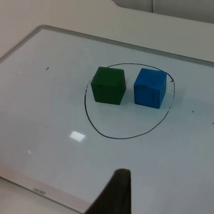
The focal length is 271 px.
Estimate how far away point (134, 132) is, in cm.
47.8
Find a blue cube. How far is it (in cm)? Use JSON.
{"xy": [151, 87], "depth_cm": 47.6}
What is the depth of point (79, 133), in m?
0.481
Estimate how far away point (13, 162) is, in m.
0.448
